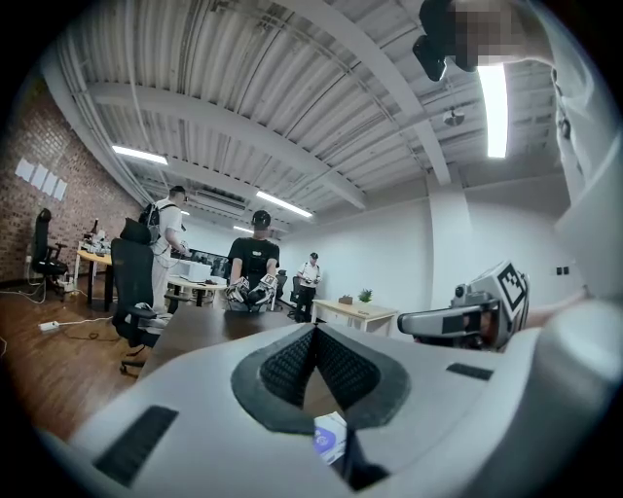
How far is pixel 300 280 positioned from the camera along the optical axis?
133.75 inches

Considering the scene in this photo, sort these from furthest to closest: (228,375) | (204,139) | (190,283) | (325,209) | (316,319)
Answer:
(325,209)
(316,319)
(204,139)
(190,283)
(228,375)

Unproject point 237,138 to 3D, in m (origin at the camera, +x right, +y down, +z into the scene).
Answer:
(-0.980, -1.435, 1.509)

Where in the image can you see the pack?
(331, 439)

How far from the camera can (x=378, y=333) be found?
2159 mm

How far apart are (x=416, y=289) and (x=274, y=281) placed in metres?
2.063

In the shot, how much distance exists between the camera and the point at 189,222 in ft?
14.409

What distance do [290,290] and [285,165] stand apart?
347.1 centimetres

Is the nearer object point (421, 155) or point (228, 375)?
point (228, 375)

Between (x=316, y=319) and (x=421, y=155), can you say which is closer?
(x=421, y=155)

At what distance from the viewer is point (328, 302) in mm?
2278

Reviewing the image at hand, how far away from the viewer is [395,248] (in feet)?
7.524

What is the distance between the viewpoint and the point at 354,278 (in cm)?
282.2

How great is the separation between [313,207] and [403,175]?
7.621 feet

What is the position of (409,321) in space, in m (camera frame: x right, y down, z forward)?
(0.115, 0.087, 0.147)

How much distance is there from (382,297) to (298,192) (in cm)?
266.1

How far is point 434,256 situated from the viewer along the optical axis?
1.631 metres

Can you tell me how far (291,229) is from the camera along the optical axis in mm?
5225
